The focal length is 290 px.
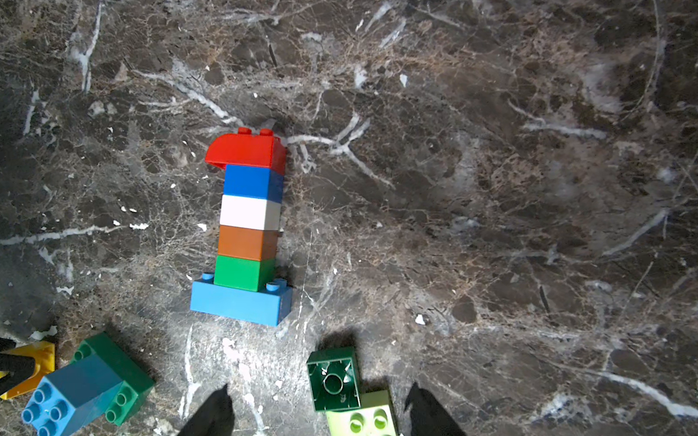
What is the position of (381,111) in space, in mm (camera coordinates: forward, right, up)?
(218, 22, 70)

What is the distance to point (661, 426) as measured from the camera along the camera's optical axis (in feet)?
0.652

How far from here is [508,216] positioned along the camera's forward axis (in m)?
0.210

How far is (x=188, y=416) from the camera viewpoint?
221mm

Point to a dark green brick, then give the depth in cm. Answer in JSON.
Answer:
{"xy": [333, 383], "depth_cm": 19.6}

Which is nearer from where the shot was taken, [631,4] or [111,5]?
[631,4]

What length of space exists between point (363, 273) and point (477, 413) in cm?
11.6

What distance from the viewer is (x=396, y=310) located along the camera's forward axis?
213 millimetres

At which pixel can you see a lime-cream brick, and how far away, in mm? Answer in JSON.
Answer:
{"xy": [365, 427], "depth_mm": 192}

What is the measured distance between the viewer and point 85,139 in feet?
0.772

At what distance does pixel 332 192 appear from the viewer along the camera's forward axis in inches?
8.61

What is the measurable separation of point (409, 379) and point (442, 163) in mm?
144

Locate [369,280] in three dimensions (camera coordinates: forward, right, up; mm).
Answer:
(214, 14, -43)

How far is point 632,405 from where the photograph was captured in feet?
0.657

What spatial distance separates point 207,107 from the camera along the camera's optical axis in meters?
0.228

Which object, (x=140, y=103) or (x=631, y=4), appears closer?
(x=631, y=4)

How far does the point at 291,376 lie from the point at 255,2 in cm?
26.9

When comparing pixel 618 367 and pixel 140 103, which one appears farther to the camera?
pixel 140 103

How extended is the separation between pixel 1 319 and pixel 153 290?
0.164m
